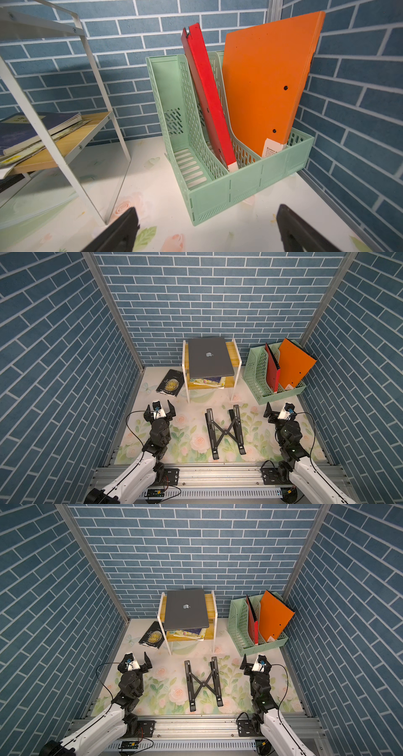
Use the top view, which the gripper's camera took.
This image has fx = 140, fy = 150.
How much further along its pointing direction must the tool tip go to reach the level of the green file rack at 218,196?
12.7 centimeters

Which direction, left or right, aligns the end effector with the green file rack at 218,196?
right

